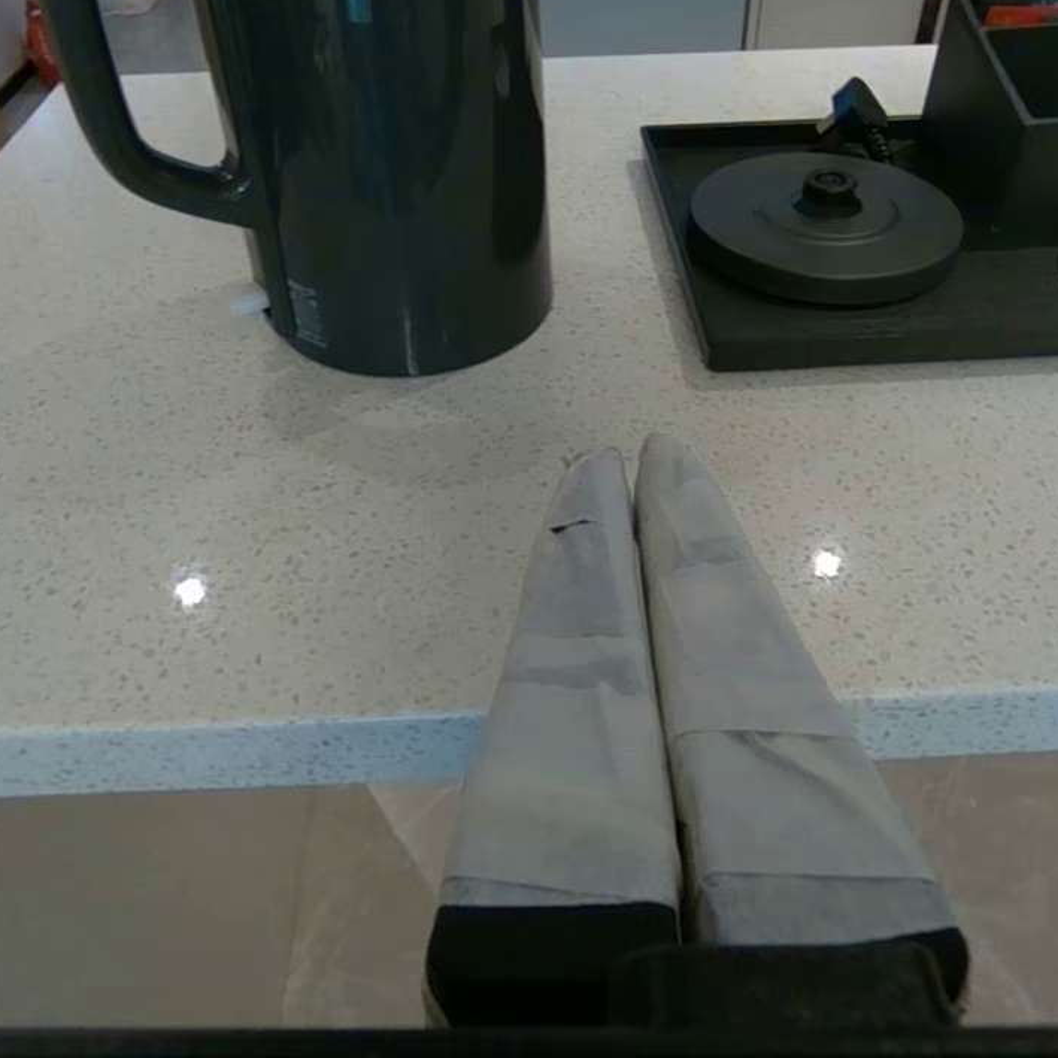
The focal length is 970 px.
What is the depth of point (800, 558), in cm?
35.9
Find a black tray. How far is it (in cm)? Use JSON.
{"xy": [1021, 306], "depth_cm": 46.9}
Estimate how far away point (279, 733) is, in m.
0.314
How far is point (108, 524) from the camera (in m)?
0.379
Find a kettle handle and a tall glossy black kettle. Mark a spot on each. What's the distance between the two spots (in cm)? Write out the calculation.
Kettle handle: at (199, 190), depth: about 36.2 cm
Tall glossy black kettle: at (378, 179), depth: about 36.8 cm
Difference in the image plane: about 6.7 cm
Depth difference = 36.8 - 36.2 = 0.6 cm
Total distance = sqrt(difference in the image plane^2 + depth difference^2) = sqrt(6.7^2 + 0.6^2) = 6.7 cm
